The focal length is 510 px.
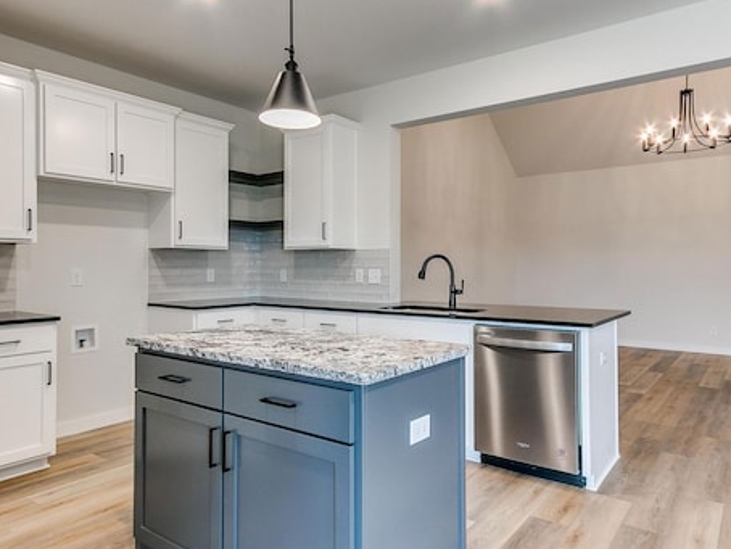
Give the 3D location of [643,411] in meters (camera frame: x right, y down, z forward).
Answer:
(2.33, 1.15, 4.08)

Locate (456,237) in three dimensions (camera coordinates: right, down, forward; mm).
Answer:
(1220, -490, 6671)

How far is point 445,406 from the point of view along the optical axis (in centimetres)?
176

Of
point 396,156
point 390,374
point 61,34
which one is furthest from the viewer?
point 396,156

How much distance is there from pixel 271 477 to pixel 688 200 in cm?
710

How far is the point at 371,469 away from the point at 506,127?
691cm

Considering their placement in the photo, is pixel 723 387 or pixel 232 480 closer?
pixel 232 480

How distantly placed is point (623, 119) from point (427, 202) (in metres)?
2.98

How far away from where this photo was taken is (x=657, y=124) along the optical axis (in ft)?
20.8

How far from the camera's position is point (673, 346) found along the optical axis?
679 cm

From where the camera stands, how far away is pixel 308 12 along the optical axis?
9.88ft

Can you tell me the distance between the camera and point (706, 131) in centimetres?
552

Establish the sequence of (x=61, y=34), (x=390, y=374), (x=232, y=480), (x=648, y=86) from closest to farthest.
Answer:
1. (x=390, y=374)
2. (x=232, y=480)
3. (x=61, y=34)
4. (x=648, y=86)

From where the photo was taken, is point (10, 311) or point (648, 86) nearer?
point (10, 311)

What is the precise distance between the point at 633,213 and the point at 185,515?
7.16m

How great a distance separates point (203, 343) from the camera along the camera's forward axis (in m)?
2.01

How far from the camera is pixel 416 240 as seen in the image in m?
5.91

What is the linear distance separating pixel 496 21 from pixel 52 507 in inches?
141

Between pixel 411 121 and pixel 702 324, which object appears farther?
pixel 702 324

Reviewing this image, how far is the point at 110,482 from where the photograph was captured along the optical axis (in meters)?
3.12

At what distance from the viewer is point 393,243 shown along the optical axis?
4186 mm

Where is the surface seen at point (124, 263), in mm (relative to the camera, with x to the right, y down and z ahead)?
(-1846, -92, 4242)

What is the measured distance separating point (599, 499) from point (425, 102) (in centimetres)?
292
